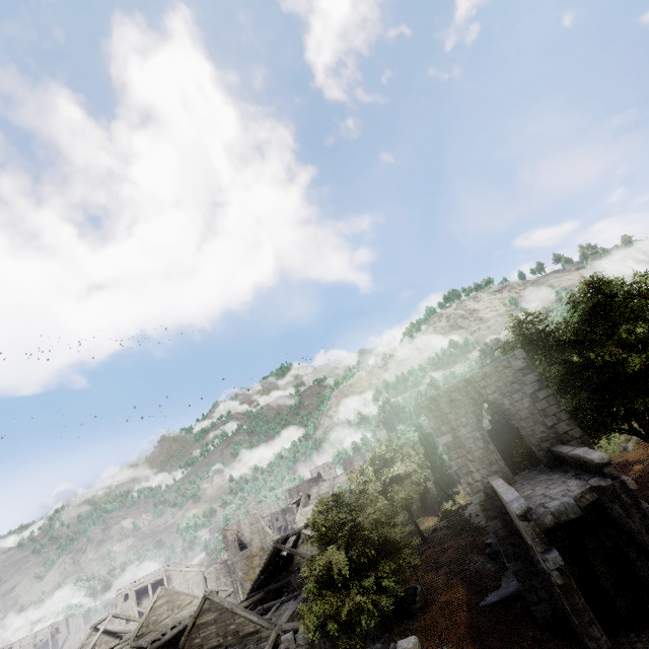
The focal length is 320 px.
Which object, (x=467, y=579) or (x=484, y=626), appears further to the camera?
(x=467, y=579)

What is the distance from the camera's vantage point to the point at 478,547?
71.5 feet

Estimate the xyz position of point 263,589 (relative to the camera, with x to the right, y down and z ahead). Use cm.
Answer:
(-559, 2417, 2958)

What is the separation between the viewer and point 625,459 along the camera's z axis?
22.2 metres

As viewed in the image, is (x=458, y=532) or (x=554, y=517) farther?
(x=458, y=532)

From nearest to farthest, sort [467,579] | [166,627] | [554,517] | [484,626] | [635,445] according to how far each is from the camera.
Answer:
[554,517]
[484,626]
[467,579]
[635,445]
[166,627]

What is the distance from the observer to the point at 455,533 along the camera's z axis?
80.3ft

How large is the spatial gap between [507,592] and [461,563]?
15.7 feet

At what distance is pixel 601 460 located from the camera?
426 inches

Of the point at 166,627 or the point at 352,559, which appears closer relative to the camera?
the point at 352,559

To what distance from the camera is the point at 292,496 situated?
74.1m

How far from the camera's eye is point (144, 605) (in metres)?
51.8

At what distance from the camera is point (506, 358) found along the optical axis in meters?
17.0

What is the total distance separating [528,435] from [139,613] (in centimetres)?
6600

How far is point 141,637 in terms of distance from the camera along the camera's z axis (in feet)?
106

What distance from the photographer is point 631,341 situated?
1325 cm

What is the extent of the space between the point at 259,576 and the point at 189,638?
9.09 meters

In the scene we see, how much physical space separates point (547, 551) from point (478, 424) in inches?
271

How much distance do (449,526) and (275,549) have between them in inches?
627

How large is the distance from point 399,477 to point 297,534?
1519 cm

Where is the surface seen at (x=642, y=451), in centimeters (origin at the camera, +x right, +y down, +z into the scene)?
(2151, 861, 2195)

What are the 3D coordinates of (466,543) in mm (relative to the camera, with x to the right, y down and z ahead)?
(9968, 15289, 22703)

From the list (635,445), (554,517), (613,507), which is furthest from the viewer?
(635,445)
